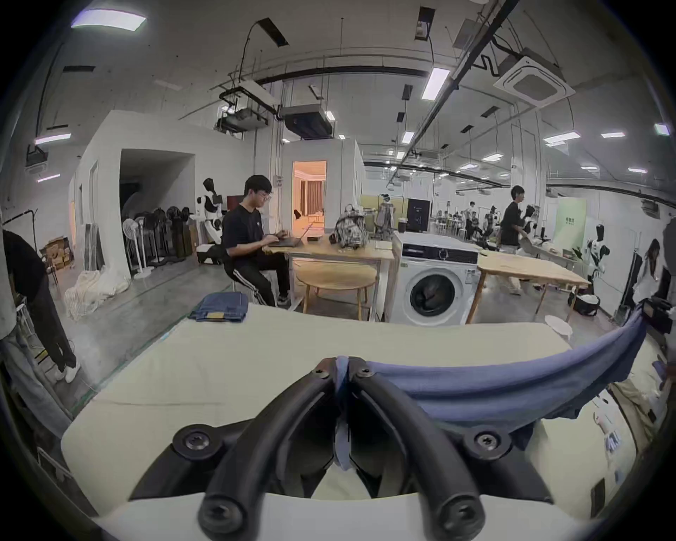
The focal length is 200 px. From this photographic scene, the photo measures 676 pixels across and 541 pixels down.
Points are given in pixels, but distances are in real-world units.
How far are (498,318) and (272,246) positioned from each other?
2.73 metres

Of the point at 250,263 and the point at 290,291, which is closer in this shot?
the point at 250,263

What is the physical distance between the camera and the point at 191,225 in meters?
3.69

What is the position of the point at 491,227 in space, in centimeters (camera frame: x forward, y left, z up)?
(507.6, -487.8, 139.1)

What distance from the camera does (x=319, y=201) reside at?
21.181ft

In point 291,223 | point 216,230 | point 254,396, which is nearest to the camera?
point 254,396

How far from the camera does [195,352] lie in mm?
563

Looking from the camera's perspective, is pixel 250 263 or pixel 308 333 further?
pixel 250 263

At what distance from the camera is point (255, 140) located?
4.88 metres

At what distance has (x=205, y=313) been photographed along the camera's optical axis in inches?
30.07

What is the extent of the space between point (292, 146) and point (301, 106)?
175.9 centimetres

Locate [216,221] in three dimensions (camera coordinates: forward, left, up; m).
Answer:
(3.155, 2.224, 0.900)

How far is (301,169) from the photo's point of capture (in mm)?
6181

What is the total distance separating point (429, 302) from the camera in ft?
4.55

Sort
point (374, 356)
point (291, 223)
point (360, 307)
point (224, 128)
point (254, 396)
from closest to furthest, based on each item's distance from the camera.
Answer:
point (254, 396)
point (374, 356)
point (360, 307)
point (224, 128)
point (291, 223)

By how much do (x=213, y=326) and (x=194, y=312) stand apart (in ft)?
0.46

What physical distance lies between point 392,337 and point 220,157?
18.517 feet

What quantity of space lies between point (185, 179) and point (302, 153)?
3568mm

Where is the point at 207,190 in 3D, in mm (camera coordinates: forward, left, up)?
(2847, 2282, 1412)

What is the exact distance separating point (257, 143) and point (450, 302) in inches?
248.74

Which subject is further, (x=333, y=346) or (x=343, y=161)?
(x=343, y=161)

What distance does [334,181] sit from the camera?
574.6cm

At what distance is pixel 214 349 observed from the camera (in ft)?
1.98
